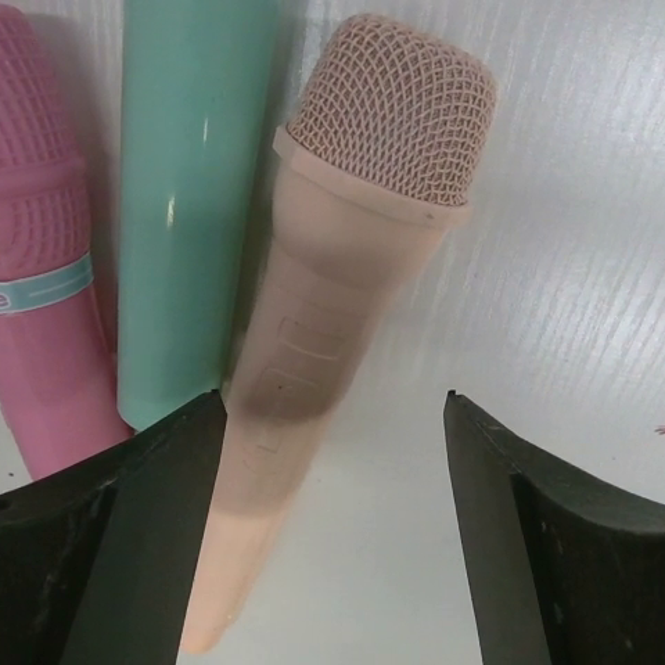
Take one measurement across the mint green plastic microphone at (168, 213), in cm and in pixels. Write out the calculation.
Actual size ~ 3.1 cm
Edge pixels: (121, 212), (246, 215)
Size in pixels = sqrt((246 - 121)**2 + (215 - 212)**2) = 125 px
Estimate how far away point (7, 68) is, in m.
0.12
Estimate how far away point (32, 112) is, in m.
0.12
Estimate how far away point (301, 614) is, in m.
0.24
